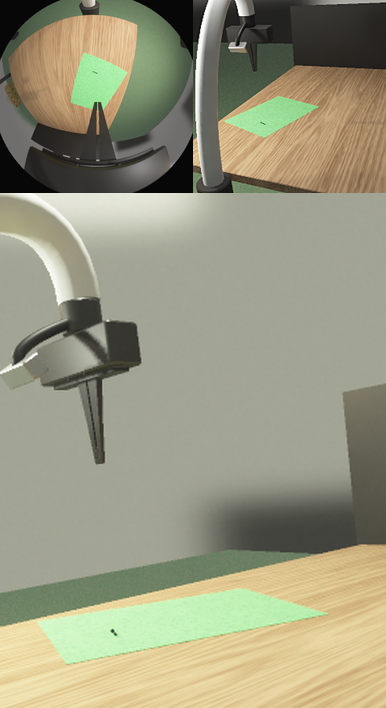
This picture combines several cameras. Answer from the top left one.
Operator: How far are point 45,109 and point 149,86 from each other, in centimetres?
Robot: roughly 175 centimetres
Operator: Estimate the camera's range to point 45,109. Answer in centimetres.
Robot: roughly 47 centimetres
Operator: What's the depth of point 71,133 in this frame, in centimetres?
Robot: roughly 74 centimetres
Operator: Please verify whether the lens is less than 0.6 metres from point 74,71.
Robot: yep
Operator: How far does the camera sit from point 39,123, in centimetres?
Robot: roughly 73 centimetres
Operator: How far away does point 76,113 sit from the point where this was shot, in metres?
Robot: roughly 0.48 metres
